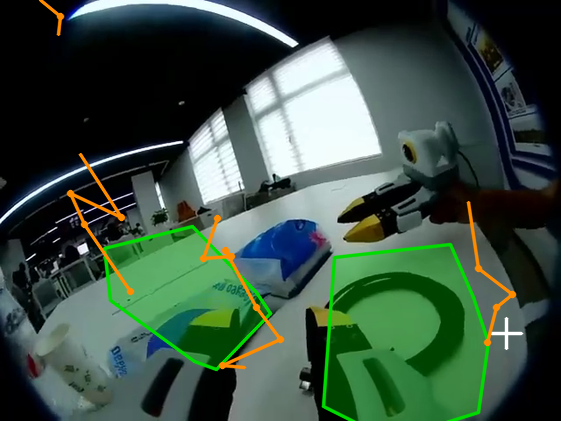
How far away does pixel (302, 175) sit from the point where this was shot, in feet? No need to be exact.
8
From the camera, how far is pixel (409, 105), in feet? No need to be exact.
4
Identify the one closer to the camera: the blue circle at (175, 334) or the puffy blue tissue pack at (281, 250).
blue circle
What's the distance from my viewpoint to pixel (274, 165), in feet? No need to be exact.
9
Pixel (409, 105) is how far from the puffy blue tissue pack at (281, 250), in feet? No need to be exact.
7
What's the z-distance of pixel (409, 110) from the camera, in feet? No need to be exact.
4
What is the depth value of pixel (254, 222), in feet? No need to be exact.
3
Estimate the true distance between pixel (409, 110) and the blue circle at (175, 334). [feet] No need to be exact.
8
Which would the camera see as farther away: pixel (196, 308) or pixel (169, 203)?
pixel (169, 203)
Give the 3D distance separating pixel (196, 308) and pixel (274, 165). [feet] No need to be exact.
9
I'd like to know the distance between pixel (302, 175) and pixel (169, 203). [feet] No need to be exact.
15
